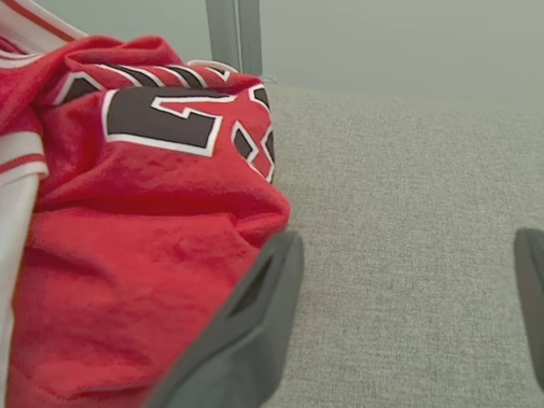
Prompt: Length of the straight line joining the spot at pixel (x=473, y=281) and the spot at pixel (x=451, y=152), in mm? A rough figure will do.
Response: 140 mm or so.

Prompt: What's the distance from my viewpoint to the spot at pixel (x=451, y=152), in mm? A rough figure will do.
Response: The camera is 375 mm from the spot at pixel (x=451, y=152).

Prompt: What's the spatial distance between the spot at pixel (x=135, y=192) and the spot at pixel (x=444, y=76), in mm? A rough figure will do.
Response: Just about 651 mm.

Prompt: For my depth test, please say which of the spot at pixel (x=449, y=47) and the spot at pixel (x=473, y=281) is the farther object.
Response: The spot at pixel (x=449, y=47) is deeper.

